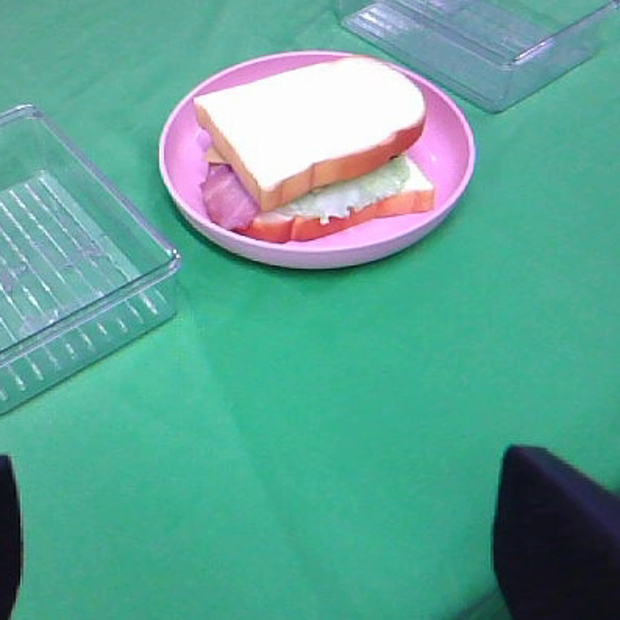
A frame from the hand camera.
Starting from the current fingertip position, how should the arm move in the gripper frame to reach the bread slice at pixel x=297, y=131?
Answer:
Right by 3.2cm, up by 0.1cm, forward by 38.6cm
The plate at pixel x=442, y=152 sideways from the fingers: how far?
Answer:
Right by 13.4cm
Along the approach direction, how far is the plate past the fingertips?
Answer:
42.4cm
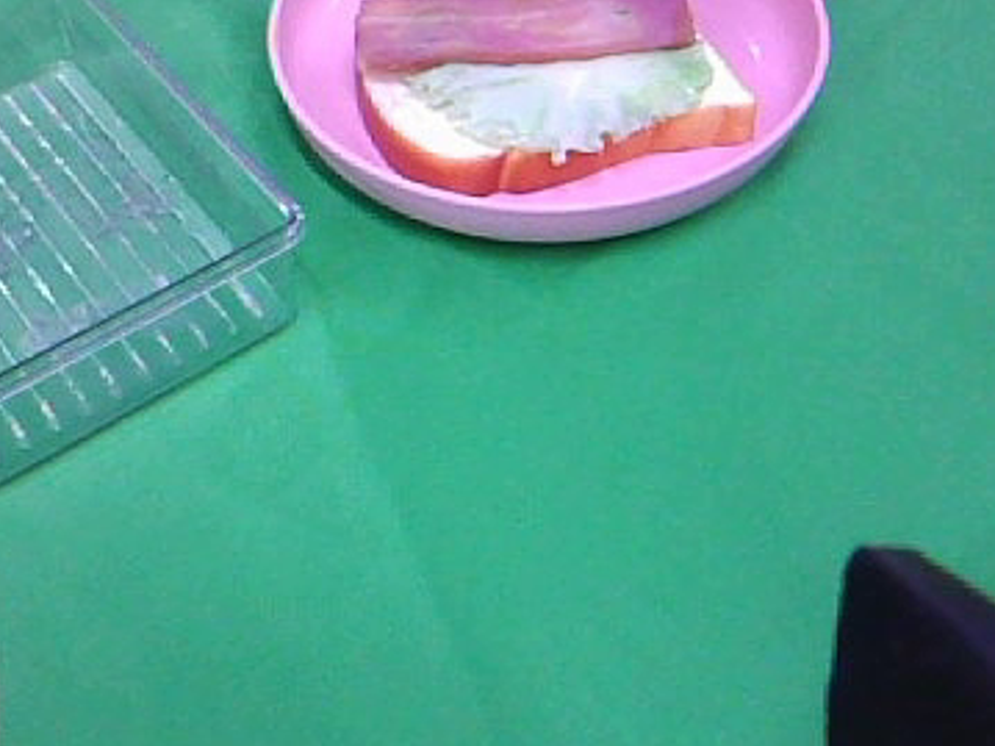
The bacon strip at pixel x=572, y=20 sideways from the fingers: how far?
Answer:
Right by 6.9cm
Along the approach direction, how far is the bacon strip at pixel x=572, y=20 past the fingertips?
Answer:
41.3cm
